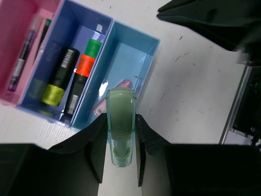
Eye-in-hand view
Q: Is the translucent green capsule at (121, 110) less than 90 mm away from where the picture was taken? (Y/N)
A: N
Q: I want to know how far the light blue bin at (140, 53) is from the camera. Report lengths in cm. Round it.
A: 30
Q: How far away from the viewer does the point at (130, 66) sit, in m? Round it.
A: 0.30
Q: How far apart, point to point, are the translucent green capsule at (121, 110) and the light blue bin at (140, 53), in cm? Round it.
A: 19
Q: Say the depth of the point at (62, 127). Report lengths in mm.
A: 286
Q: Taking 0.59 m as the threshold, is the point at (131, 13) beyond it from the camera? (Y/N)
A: N
